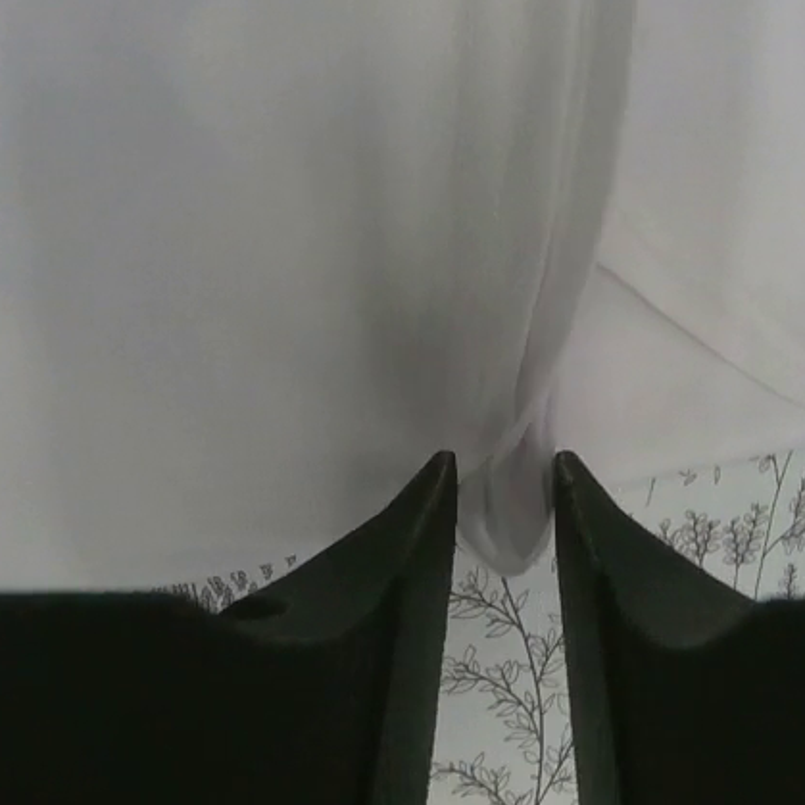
Relative to where the hand is now, is the cloth seen at column 254, row 170 left or right? -> left
remaining fingertip advance to the cloth seen at column 254, row 170? -> 1.8 inches
